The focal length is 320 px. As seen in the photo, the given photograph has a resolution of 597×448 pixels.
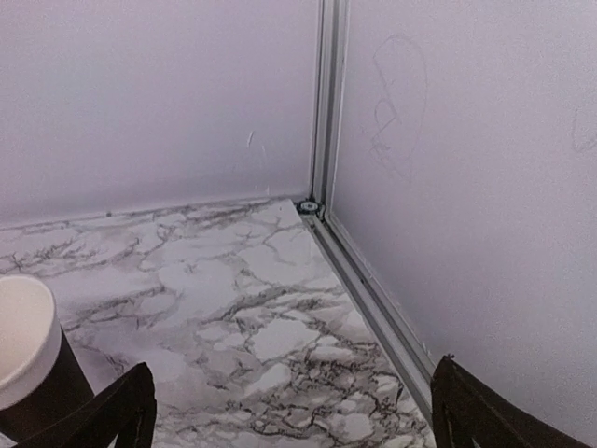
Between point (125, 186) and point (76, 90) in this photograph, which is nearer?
point (76, 90)

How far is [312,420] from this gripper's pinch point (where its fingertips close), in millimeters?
129

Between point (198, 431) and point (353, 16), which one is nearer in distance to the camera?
point (198, 431)

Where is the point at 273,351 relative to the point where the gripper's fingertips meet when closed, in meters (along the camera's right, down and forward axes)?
(-0.015, 0.052, 0.150)

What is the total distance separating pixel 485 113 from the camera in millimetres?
200

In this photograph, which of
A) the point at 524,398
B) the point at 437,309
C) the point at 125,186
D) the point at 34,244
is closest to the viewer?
the point at 524,398

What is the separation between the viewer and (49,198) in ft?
1.365

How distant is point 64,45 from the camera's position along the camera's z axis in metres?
0.321

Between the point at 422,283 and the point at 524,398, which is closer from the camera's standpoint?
the point at 524,398

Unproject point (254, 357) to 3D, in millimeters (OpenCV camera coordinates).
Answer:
(-29, 107, 238)

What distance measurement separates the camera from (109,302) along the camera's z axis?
274mm

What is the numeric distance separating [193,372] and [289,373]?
0.074m

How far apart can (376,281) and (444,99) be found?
0.684 ft

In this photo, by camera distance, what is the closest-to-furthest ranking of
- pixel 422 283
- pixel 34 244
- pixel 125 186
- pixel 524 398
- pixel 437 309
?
pixel 524 398, pixel 437 309, pixel 422 283, pixel 34 244, pixel 125 186

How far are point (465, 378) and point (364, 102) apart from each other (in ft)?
1.188

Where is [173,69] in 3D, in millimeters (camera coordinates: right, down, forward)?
(-162, -208, 388)

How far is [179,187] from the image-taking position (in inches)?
18.65

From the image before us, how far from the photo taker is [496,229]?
0.204 metres

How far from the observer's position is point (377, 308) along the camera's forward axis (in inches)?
11.92

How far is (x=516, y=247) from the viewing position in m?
0.186

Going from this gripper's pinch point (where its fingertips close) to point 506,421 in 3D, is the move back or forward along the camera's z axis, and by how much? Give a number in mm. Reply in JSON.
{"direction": "back", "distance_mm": 40}

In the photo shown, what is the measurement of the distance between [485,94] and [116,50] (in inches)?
17.10

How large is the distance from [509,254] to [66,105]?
54.1 centimetres

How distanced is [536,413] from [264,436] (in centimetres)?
19.6

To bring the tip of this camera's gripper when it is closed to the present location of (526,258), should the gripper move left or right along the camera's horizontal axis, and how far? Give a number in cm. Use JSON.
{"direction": "right", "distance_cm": 15.9}

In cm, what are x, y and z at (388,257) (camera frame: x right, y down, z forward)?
(11.4, 4.2, 36.3)

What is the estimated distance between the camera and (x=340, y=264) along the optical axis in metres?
0.362
